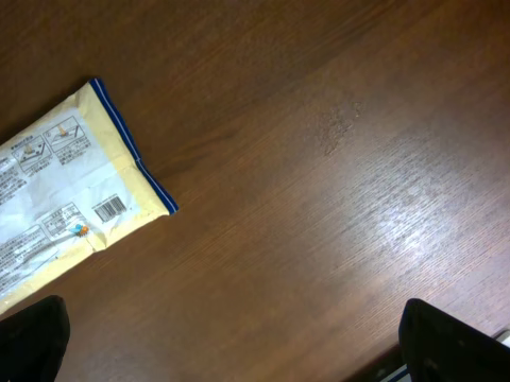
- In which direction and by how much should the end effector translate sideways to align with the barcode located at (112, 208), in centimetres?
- left by 11.0 centimetres
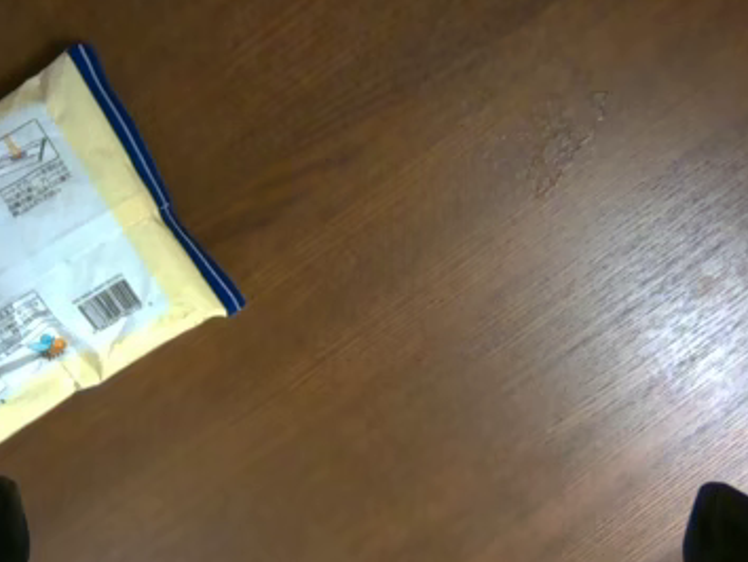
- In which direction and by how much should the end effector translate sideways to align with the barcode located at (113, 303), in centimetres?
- left by 11.0 centimetres
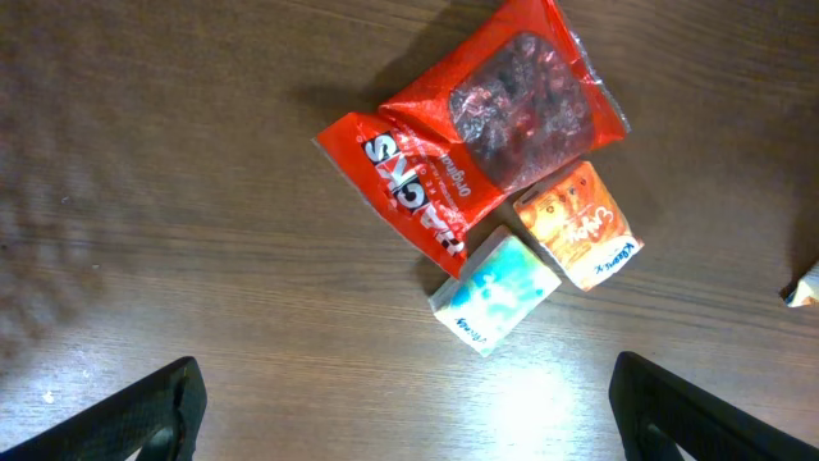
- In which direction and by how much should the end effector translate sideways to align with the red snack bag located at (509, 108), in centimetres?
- right by 5.6 centimetres
